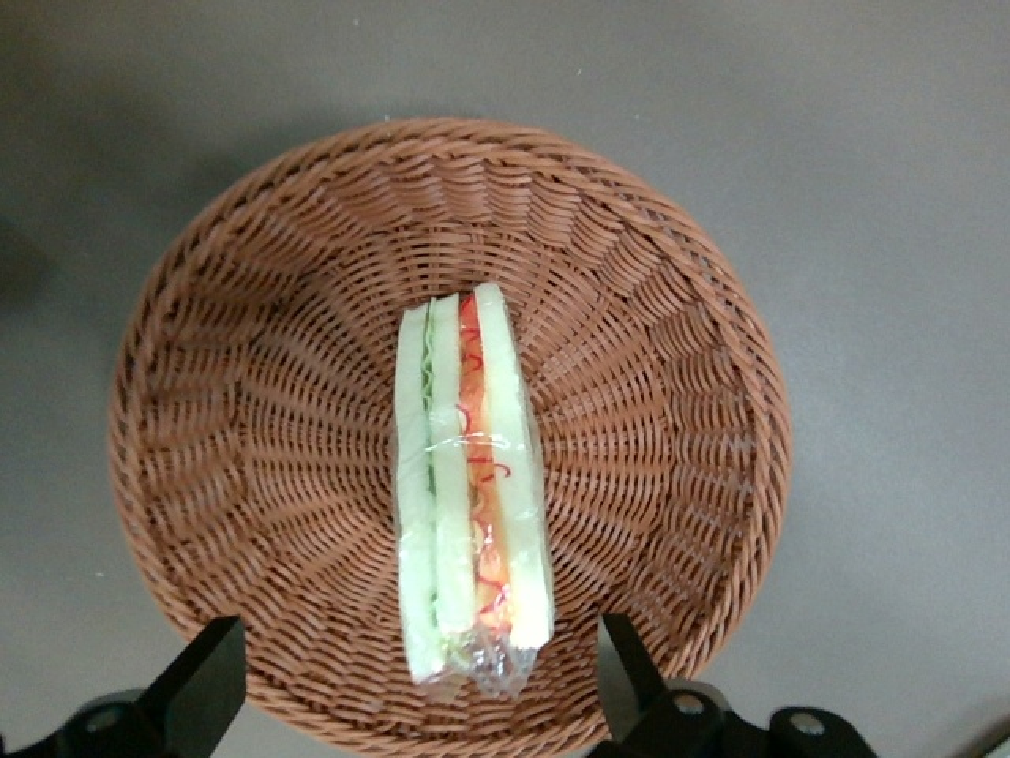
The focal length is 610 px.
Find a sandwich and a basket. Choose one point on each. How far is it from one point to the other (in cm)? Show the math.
Sandwich: at (469, 490), depth: about 21.7 cm
Basket: at (284, 365), depth: about 29.4 cm
Difference in the image plane: about 10.5 cm
Depth difference = 29.4 - 21.7 = 7.7 cm
Straight-line distance = sqrt(difference in the image plane^2 + depth difference^2) = sqrt(10.5^2 + 7.7^2) = 13.0 cm
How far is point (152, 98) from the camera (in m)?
0.286
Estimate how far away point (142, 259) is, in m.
0.300
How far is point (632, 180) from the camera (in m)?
0.234
